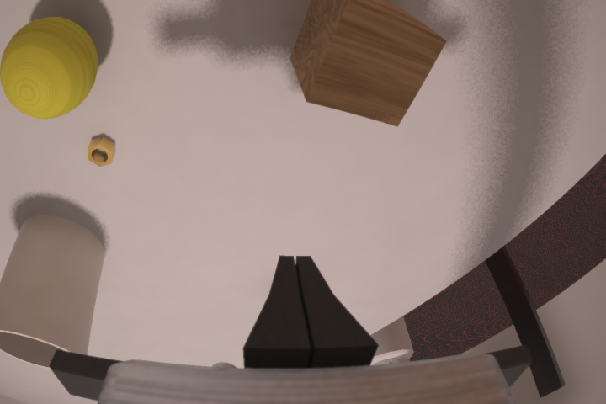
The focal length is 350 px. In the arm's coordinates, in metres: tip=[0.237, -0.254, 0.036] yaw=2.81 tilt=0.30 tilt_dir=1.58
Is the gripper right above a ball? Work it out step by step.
Ball: pixel (49, 67)
Where the gripper would land: (270, 125)
Offset right in the image ≈ -0.078 m
Offset up in the image ≈ 0.056 m
Image right, in the arm's axes = (cos(yaw), sin(yaw)) = (cos(2.81), sin(2.81)) = (-0.946, 0.326)
Image up, in the arm's axes = (-sin(yaw), cos(yaw)) = (-0.326, -0.946)
Move = offset right × image right + offset up × image up = -0.078 × (-0.946, 0.326) + 0.056 × (-0.326, -0.946) = (0.056, -0.078) m
New position = tip + move = (0.237, -0.254) + (0.056, -0.078) = (0.293, -0.332) m
Length of the move = √(0.056² + (-0.078)²) = 0.096 m
Lined up (within 0.02 m)? 0.096 ≥ 0.02, so no
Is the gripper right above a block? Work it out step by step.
Block: pixel (364, 57)
Where the gripper would land: (270, 125)
Offset right in the image ≈ 0.024 m
Offset up in the image ≈ 0.053 m
Image right, in the arm's axes = (cos(yaw), sin(yaw)) = (cos(2.81), sin(2.81)) = (-0.946, 0.326)
Image up, in the arm's axes = (-sin(yaw), cos(yaw)) = (-0.326, -0.946)
Move = offset right × image right + offset up × image up = 0.024 × (-0.946, 0.326) + 0.053 × (-0.326, -0.946) = (-0.040, -0.042) m
New position = tip + move = (0.237, -0.254) + (-0.040, -0.042) = (0.197, -0.296) m
Length of the move = √((-0.040)² + (-0.042)²) = 0.058 m
Lined up (within 0.02 m)? 0.058 ≥ 0.02, so no
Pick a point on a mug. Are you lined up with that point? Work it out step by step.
Mug: pixel (47, 291)
Where the gripper would land: (270, 125)
Offset right in the image ≈ -0.128 m
Offset up in the image ≈ -0.060 m
Image right, in the arm's axes = (cos(yaw), sin(yaw)) = (cos(2.81), sin(2.81)) = (-0.946, 0.326)
Image up, in the arm's axes = (-sin(yaw), cos(yaw)) = (-0.326, -0.946)
Move = offset right × image right + offset up × image up = -0.128 × (-0.946, 0.326) + (-0.060) × (-0.326, -0.946) = (0.141, 0.015) m
New position = tip + move = (0.237, -0.254) + (0.141, 0.015) = (0.378, -0.239) m
Length of the move = √(0.141² + 0.015²) = 0.142 m
Lined up (within 0.02 m)? 0.142 ≥ 0.02, so no
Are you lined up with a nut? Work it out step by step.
Nut: pixel (100, 156)
Where the gripper would land: (270, 125)
Offset right in the image ≈ -0.088 m
Offset up in the image ≈ -0.010 m
Image right, in the arm's axes = (cos(yaw), sin(yaw)) = (cos(2.81), sin(2.81)) = (-0.946, 0.326)
Image up, in the arm's axes = (-sin(yaw), cos(yaw)) = (-0.326, -0.946)
Move = offset right × image right + offset up × image up = -0.088 × (-0.946, 0.326) + (-0.010) × (-0.326, -0.946) = (0.087, -0.019) m
New position = tip + move = (0.237, -0.254) + (0.087, -0.019) = (0.324, -0.273) m
Length of the move = √(0.087² + (-0.019)²) = 0.089 m
Lined up (within 0.02 m)? 0.089 ≥ 0.02, so no
